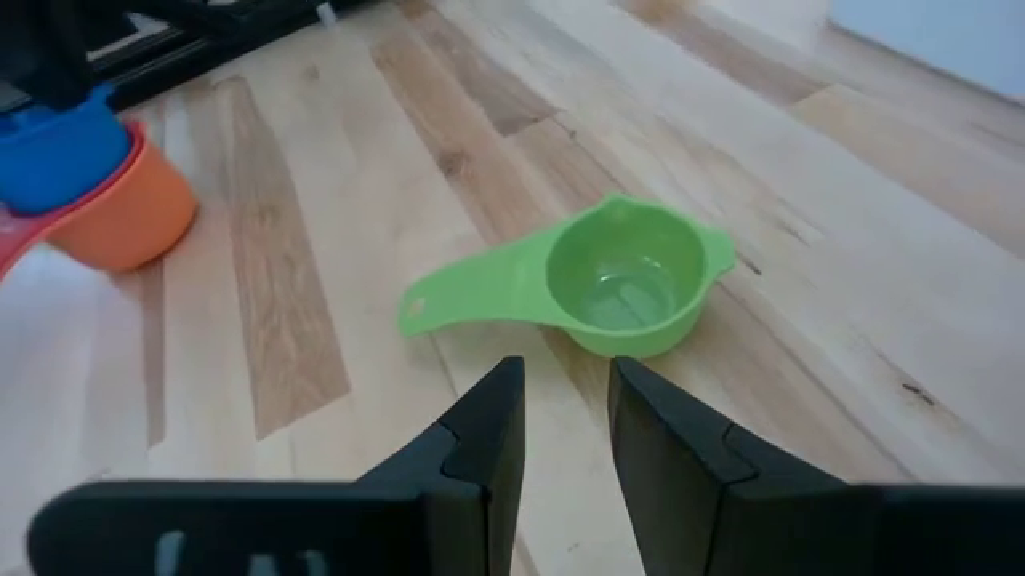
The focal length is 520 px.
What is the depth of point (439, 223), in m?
0.287
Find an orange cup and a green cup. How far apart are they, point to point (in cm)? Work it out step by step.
Orange cup: pixel (130, 224), depth ≈ 30.1 cm
Green cup: pixel (606, 277), depth ≈ 23.0 cm
Gap in the image plane ≈ 26.9 cm
Depth gap = 30.1 - 23.0 = 7.1 cm
Total distance = sqrt(gap in the image plane^2 + depth gap^2) = sqrt(26.9^2 + 7.1^2) = 27.8 cm
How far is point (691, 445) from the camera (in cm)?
6.7
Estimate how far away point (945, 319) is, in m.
0.194
